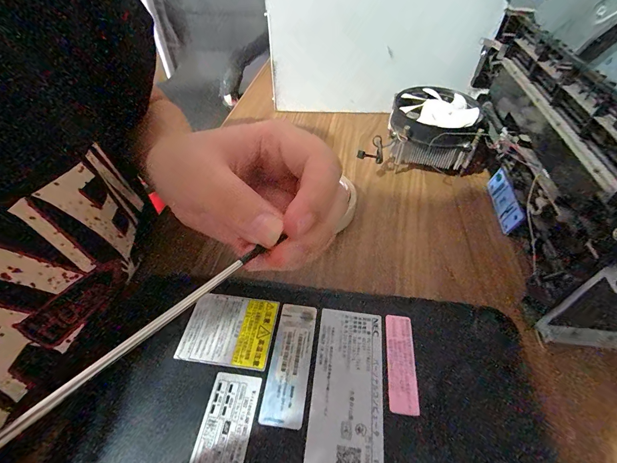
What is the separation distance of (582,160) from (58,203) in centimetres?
32.6

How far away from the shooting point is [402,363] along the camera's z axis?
0.604 ft

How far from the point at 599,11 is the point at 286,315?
1.371ft

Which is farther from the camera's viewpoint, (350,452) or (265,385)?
(265,385)

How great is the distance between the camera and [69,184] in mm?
185

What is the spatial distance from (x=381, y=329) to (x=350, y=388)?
0.137 feet

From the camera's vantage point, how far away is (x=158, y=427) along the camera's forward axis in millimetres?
165

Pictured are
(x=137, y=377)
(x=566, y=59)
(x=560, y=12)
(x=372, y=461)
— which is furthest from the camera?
(x=560, y=12)

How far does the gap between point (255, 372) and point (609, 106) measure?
26.9cm

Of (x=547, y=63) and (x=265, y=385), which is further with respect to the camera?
(x=547, y=63)

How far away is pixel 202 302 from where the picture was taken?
0.210 m

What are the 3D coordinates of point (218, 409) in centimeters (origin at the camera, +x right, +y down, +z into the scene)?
(-4.8, 9.6, 16.8)

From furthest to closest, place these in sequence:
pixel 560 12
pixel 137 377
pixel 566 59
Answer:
1. pixel 560 12
2. pixel 566 59
3. pixel 137 377

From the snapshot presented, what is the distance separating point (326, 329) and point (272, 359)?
0.124 ft

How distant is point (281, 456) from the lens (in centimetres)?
15.6

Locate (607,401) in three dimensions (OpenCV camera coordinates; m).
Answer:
(0.200, 0.114, 0.203)

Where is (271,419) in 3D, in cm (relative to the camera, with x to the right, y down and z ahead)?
(-1.9, 10.0, 16.4)

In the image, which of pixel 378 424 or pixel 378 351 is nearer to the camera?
pixel 378 424

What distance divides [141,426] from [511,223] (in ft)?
1.085

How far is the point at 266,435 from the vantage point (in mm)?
160

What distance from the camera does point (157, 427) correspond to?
0.165 meters

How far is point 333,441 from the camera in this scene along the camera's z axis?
6.22 inches

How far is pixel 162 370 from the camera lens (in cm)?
18.1
